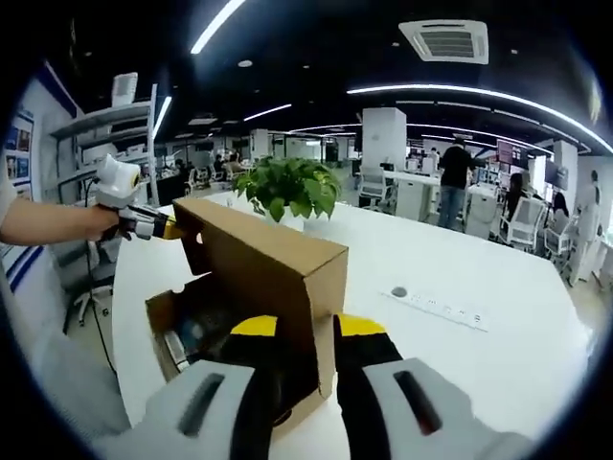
the point at [340, 159] z distance from camera (meters) = 5.78
front-most of the point at [272, 161], the point at [364, 178] = point at [272, 161]
farther item, the point at [222, 84] vs the point at [355, 96] = point at [355, 96]
